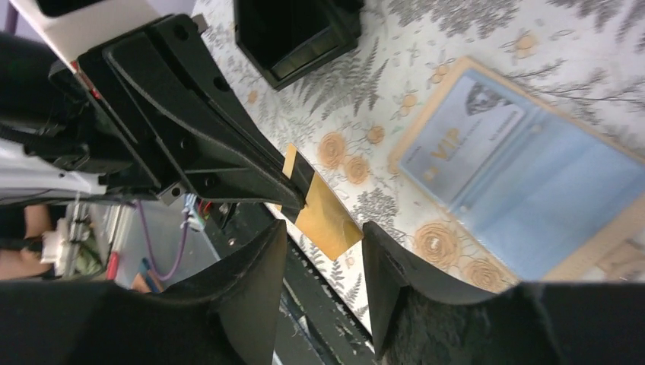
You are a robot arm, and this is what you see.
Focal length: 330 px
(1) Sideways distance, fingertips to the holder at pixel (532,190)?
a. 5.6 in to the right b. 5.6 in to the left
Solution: a
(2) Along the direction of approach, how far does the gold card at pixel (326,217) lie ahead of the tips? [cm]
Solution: 2.1 cm
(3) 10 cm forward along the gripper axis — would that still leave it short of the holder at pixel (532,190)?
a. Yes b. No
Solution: b
